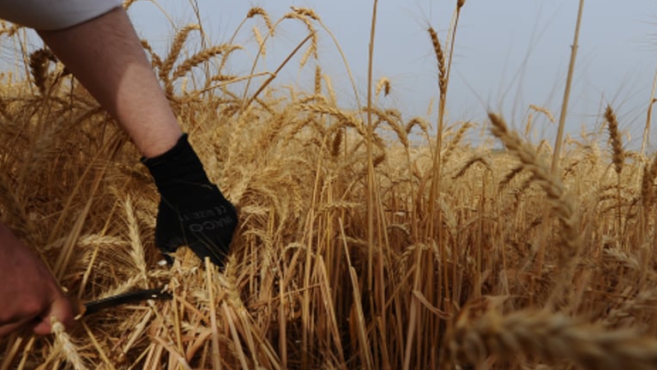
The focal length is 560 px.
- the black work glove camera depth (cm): 64.8
